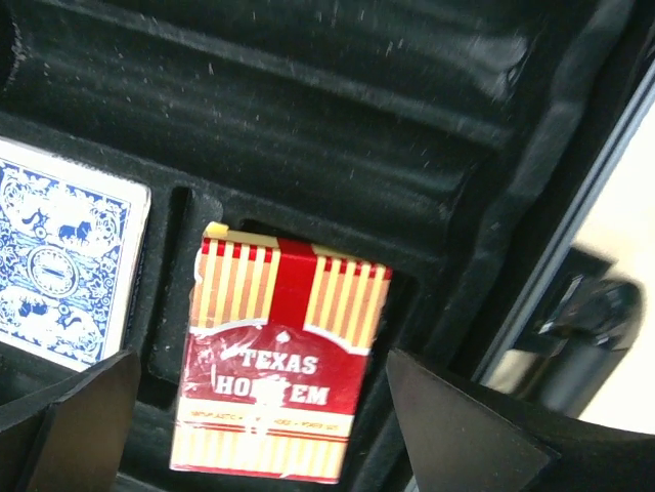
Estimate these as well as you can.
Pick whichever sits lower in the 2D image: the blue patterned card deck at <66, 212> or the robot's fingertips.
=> the robot's fingertips
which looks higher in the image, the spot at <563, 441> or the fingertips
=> the fingertips
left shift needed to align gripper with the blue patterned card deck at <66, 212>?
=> yep
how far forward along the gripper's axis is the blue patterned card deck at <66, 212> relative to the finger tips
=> 5.1 cm
